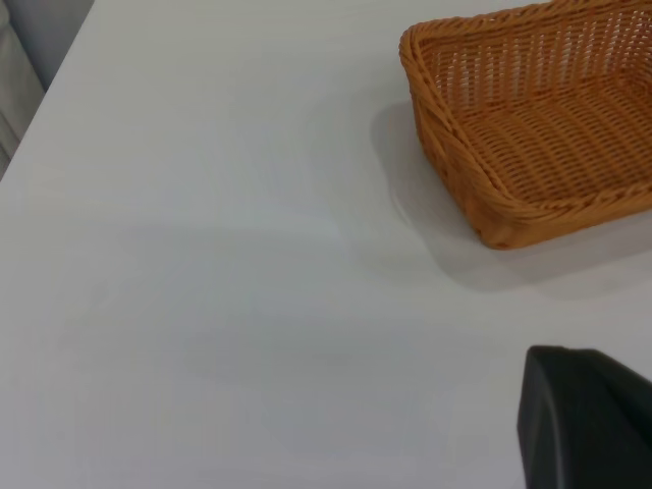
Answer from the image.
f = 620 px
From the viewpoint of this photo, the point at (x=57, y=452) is 388 millimeters away.
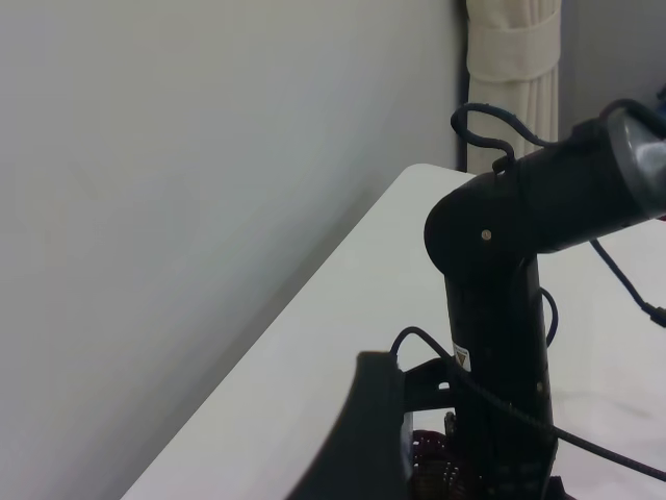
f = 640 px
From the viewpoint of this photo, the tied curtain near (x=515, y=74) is 1320 millimeters away.
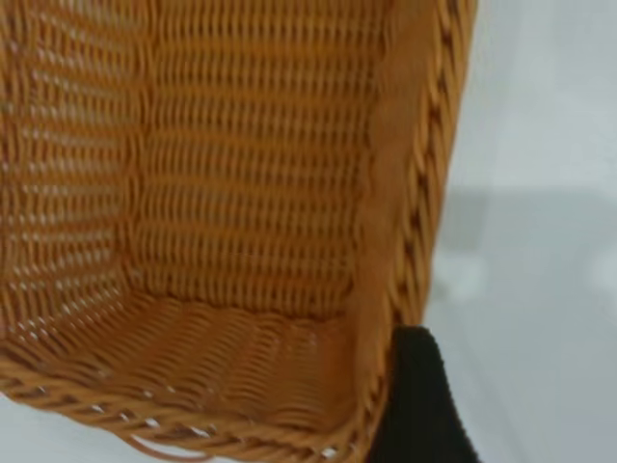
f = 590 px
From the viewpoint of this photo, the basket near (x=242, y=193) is 307 millimeters away.
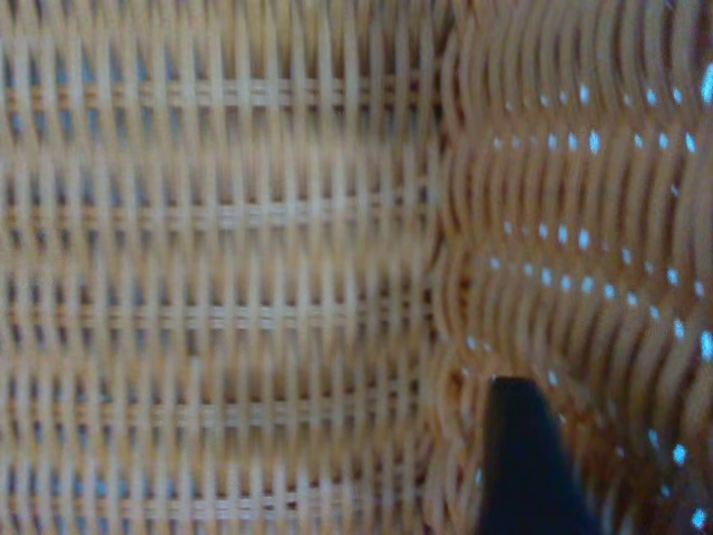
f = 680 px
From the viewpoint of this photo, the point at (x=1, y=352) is 177 millimeters away.
